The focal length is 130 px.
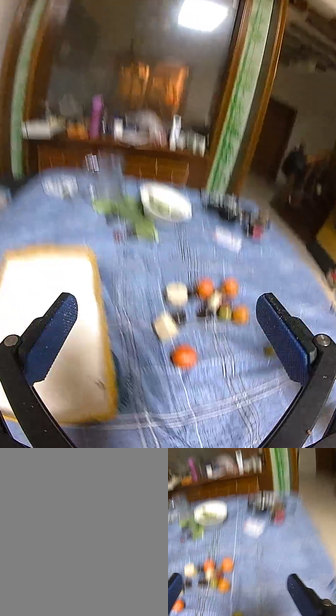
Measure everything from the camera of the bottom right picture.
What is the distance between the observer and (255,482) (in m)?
1.172

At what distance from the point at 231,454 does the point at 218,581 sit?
4.046 feet

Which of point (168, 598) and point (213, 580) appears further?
point (213, 580)

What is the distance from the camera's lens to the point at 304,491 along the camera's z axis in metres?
2.604

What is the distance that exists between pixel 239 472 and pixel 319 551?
100.7cm

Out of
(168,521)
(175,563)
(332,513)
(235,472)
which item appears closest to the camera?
(175,563)

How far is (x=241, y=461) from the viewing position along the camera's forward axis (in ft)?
3.474

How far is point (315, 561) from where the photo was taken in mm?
356

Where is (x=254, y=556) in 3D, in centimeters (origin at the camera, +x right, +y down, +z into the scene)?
(0.8, 7.9, 41.5)

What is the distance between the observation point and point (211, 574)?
13.47 inches

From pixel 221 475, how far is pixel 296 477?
2.379ft

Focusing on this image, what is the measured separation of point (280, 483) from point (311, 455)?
117.05 inches

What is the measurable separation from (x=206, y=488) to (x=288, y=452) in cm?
90.7

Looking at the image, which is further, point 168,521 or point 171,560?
point 168,521

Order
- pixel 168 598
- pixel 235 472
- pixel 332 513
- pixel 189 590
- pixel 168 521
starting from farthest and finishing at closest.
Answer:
pixel 332 513 → pixel 235 472 → pixel 168 521 → pixel 189 590 → pixel 168 598

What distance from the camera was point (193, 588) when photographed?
1.085 ft

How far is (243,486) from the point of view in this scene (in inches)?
46.67

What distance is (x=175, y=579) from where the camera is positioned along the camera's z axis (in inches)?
3.35

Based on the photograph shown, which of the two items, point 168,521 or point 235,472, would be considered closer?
point 168,521

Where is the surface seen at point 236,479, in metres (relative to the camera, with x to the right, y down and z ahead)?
(-0.137, -0.496, 1.138)

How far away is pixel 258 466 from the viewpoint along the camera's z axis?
42.12 inches

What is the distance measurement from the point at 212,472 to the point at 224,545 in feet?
3.448

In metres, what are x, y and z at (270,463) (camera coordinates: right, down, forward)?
(0.185, -0.621, 1.055)
